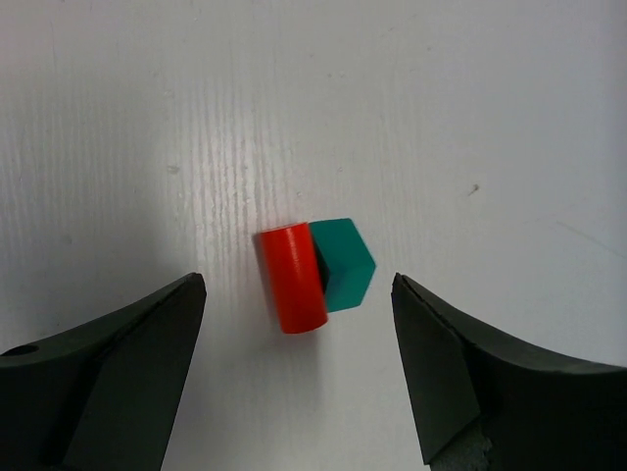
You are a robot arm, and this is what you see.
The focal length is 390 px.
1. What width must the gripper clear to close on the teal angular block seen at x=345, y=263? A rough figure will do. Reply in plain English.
roughly 1 in
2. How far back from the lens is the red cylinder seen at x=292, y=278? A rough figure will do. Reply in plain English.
Depth: 7 in.
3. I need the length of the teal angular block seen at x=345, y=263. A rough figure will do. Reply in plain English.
I'd guess 2 in.
